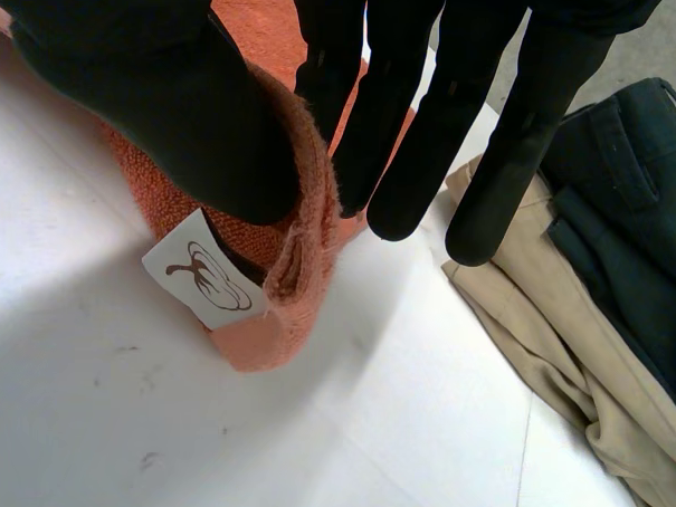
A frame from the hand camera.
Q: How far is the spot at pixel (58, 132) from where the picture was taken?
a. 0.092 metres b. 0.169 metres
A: b
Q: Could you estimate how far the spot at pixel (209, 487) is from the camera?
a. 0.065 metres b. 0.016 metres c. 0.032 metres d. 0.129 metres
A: d
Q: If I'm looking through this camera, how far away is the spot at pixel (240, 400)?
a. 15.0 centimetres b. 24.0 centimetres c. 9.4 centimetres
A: a
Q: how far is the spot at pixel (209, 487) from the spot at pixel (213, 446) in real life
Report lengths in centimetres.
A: 1.2 centimetres
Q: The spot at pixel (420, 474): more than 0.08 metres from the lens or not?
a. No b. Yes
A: b
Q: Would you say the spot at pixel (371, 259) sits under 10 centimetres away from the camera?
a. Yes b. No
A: b
